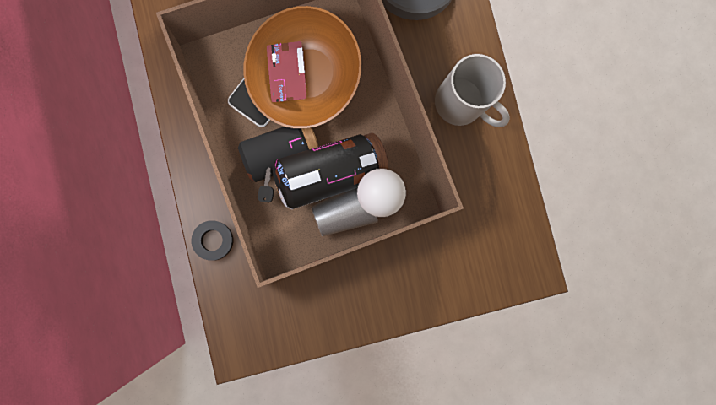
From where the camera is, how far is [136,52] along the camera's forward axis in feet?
6.025

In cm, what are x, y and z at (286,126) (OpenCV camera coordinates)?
(-10.4, -11.1, 85.5)

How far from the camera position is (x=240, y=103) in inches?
35.76

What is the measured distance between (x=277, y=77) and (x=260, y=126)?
83 millimetres

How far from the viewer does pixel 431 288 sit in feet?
3.007

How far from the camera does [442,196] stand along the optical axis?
0.879 meters

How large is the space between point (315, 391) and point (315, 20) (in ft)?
4.104

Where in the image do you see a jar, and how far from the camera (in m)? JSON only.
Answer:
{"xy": [273, 148], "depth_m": 0.850}

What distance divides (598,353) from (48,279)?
159.8 centimetres

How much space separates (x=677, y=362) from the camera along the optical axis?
1882 mm

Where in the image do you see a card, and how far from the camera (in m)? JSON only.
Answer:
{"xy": [286, 72], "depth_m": 0.879}

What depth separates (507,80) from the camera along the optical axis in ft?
3.143

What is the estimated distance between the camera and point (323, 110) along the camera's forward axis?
2.876 ft

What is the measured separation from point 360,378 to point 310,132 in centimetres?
114.1

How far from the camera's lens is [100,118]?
1454 mm

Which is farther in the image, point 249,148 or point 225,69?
point 225,69

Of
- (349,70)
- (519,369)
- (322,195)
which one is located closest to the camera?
(322,195)

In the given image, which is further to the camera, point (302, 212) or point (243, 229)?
point (302, 212)

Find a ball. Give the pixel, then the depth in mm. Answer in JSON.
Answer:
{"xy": [381, 192], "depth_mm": 778}

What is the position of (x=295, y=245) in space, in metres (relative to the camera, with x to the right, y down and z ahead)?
(-0.097, 0.066, 0.903)

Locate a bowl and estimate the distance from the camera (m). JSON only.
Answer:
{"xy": [320, 62], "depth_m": 0.888}
